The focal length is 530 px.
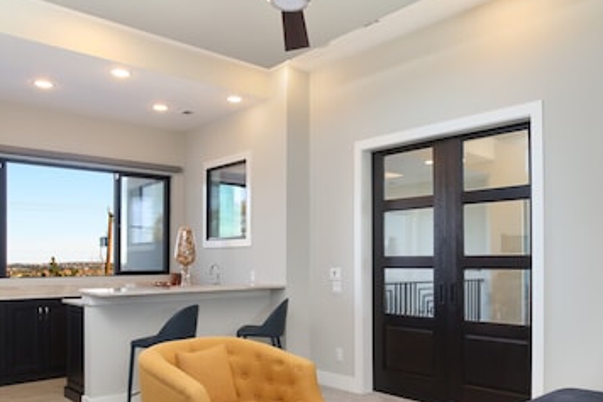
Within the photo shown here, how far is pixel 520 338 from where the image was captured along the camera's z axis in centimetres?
379

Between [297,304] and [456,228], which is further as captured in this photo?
[297,304]

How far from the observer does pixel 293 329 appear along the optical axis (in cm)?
538

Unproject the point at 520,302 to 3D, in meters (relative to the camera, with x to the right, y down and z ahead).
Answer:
(1.68, 0.77, 3.85)

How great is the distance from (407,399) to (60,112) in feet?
15.7

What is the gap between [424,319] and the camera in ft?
15.0

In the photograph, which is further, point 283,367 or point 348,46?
point 348,46

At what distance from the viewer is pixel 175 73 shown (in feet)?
16.8

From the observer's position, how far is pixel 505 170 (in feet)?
13.4

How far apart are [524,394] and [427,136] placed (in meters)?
2.25

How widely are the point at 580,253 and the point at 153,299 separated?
3.48 metres

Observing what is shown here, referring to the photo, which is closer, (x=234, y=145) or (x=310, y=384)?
(x=310, y=384)

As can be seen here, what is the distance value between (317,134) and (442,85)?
1.58 meters

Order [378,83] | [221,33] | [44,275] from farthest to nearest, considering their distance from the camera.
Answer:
[44,275] → [378,83] → [221,33]

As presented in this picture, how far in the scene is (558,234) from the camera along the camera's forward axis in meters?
3.54

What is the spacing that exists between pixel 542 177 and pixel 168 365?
2764 mm

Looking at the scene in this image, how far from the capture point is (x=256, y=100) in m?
5.87

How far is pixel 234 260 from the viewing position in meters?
6.10

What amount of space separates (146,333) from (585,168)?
3.77 meters

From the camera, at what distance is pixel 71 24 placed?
15.0ft

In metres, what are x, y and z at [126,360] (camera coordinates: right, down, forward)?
(-1.47, 1.36, 4.59)

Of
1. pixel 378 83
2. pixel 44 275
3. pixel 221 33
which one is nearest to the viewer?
pixel 221 33

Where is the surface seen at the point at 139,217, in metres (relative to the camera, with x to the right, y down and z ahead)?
(-1.99, 0.24, 6.96)
